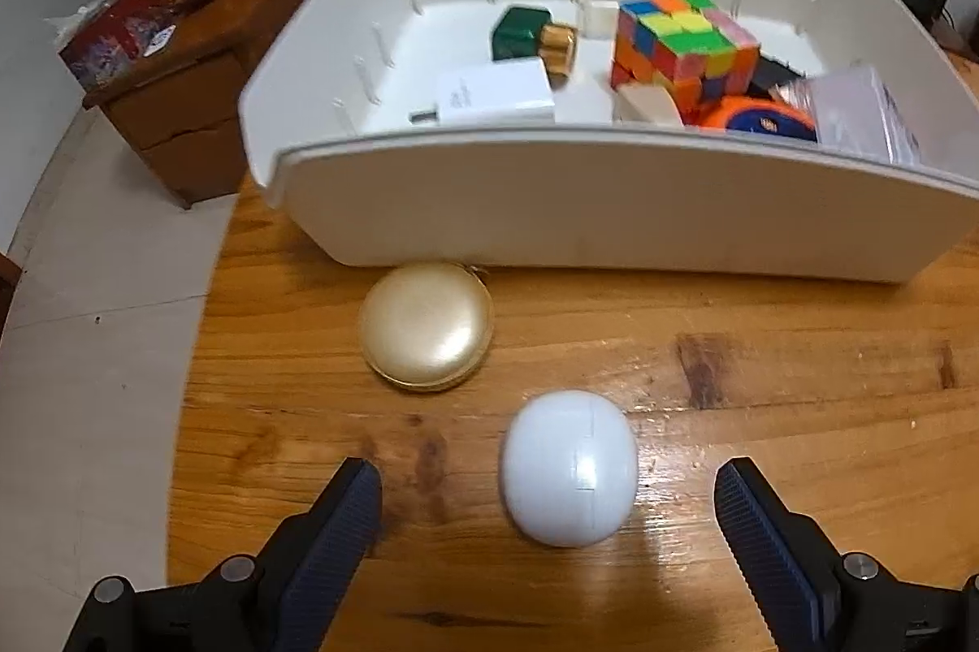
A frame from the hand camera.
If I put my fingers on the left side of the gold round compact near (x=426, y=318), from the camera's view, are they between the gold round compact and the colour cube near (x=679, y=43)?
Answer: no
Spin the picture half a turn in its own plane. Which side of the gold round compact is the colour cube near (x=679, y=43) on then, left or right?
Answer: left
